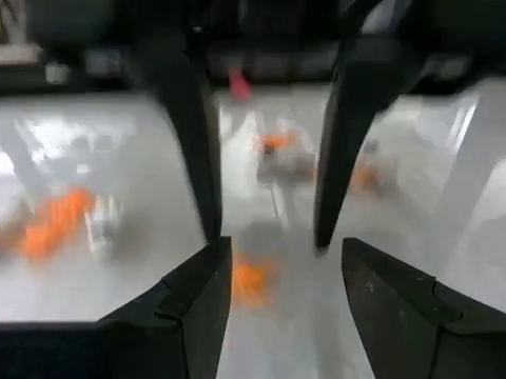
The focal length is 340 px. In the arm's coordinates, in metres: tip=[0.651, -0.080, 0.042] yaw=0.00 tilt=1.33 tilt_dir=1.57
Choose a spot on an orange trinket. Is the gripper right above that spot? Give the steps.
Orange trinket: pixel (249, 279)
Spot straight below the gripper: (284, 315)
Offset right in the image ≈ -0.014 m
Offset up in the image ≈ 0.017 m
Image right, in the arm's axes = (cos(yaw), sin(yaw)) = (cos(0.00), sin(0.00)) = (1.000, 0.000)
Image up, in the arm's axes = (-sin(yaw), cos(yaw)) = (0.000, 1.000)
Move = offset right × image right + offset up × image up = -0.014 × (1.000, 0.000) + 0.017 × (0.000, 1.000) = (-0.014, 0.017) m
Goal = tip + move = (0.651, -0.080) + (-0.014, 0.017) = (0.637, -0.063) m
Distance to move = √((-0.014)² + 0.017²) = 0.022 m
Lined up (within 0.02 m)? 0.022 ≥ 0.02, so no
